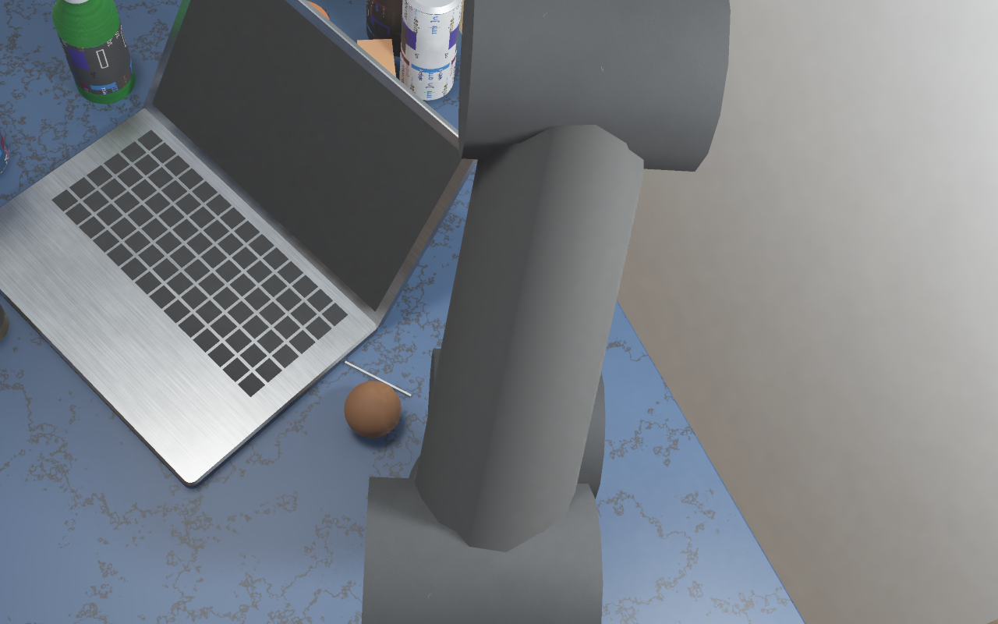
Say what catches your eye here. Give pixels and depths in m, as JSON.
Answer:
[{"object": "ball", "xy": [373, 409], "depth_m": 0.951}]

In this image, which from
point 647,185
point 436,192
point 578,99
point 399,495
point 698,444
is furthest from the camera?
point 647,185

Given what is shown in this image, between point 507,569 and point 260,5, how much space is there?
2.036 feet

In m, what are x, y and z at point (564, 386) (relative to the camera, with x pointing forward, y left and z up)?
(0.538, -0.030, -0.034)

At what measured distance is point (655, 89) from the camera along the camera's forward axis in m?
0.505

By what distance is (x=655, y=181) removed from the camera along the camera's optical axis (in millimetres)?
1551

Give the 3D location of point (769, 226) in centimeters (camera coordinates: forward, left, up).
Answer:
(133.0, -30.6, 9.7)

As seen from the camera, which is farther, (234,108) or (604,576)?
(234,108)

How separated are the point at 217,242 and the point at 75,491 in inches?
9.66

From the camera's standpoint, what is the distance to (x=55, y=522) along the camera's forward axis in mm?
930

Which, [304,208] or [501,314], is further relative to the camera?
[304,208]

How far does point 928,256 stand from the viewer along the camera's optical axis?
108.9 cm

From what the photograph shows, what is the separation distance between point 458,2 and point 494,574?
636mm

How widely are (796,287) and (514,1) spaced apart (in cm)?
89.8

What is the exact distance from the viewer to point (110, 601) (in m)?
0.908

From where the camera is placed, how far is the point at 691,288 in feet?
5.151

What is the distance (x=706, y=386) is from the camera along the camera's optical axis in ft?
5.386

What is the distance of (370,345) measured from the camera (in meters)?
1.025
